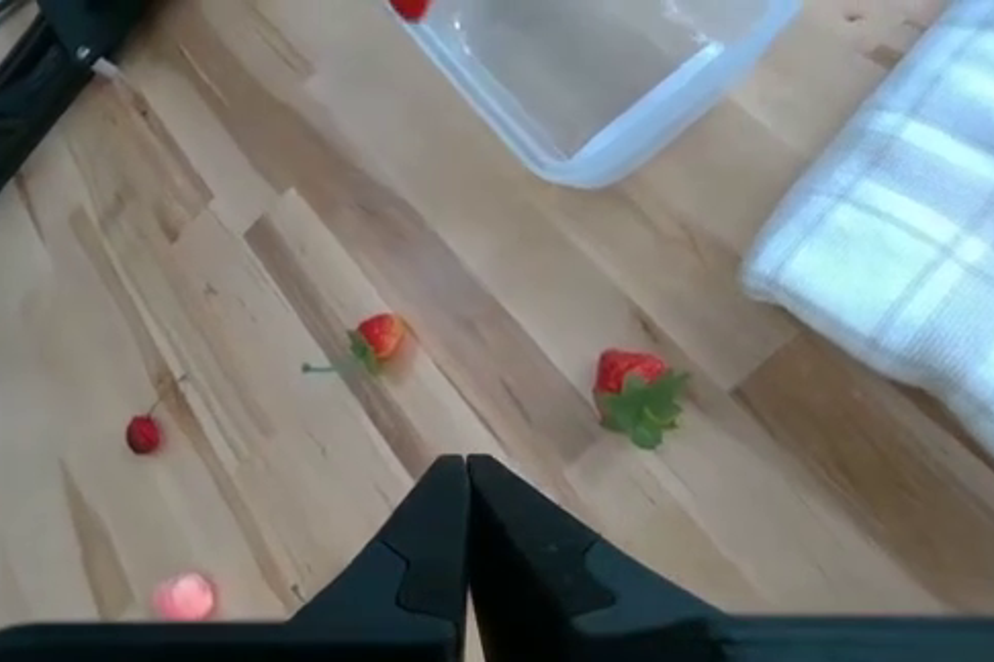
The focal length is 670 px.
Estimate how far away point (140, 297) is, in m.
0.432
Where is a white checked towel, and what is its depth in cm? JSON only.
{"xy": [900, 252], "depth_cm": 22.2}
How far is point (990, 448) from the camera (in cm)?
20.9
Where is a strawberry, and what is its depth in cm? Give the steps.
Location: (637, 385)
Opposite edges: (594, 390), (680, 409)
Span in the image = sqrt((680 - 594)^2 + (409 - 390)^2) = 88 px
Physical span: about 3.6 cm
Distance from the camera = focal length * physical span / span in the image = 670 * 3.6 / 88 = 27.4 cm
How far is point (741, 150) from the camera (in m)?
0.287
